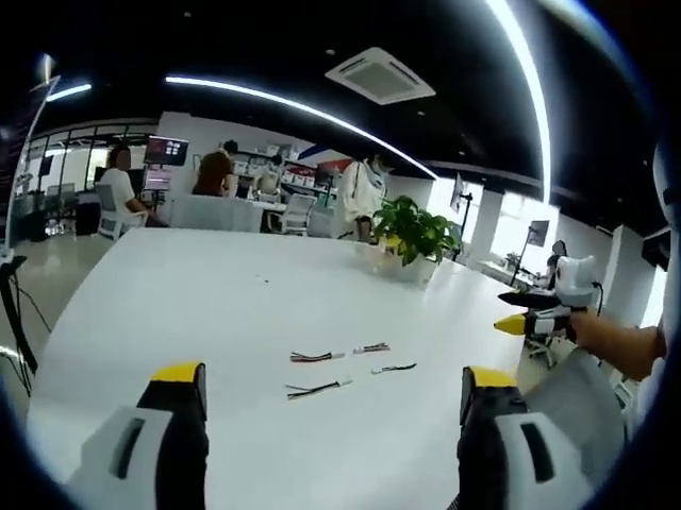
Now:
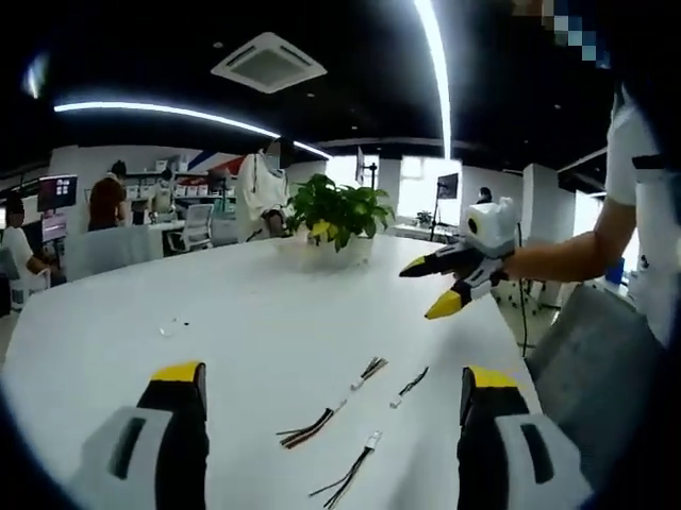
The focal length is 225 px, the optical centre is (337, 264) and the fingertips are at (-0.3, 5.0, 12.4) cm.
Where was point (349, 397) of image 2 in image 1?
[347, 354]
